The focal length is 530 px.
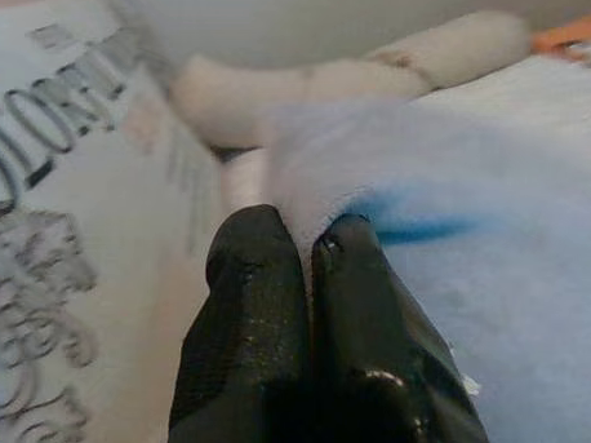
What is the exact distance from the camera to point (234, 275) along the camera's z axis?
7.2 centimetres

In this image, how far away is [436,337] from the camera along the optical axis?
0.070m

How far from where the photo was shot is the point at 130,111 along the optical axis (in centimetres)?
52.6

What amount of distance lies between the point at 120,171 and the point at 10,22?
0.497 feet

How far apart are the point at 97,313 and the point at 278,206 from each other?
8.80 inches

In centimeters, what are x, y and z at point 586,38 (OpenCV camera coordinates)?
(57.4, -36.3, 107.4)

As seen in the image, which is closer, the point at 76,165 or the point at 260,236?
the point at 260,236

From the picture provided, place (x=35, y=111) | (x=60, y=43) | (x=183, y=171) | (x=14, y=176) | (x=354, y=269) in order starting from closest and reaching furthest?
1. (x=354, y=269)
2. (x=14, y=176)
3. (x=35, y=111)
4. (x=60, y=43)
5. (x=183, y=171)

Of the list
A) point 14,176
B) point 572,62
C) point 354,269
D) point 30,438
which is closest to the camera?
point 354,269

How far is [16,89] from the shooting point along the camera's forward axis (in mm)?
349

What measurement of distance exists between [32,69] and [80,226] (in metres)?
0.157

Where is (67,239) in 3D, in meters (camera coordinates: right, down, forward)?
(-0.131, 0.011, 0.298)

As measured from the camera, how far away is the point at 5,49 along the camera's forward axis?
1.224 feet

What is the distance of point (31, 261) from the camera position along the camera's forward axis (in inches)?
10.35

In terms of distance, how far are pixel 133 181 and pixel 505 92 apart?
760mm

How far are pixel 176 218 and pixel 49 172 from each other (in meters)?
0.150

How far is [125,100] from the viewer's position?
535 millimetres

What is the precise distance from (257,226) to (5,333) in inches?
7.58

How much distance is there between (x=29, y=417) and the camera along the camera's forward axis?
215 millimetres

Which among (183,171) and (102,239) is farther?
(183,171)

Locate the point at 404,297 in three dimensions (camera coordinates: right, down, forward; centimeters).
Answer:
(1.4, 1.0, 7.2)

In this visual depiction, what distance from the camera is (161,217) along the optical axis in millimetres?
436

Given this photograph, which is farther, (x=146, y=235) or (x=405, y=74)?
(x=405, y=74)
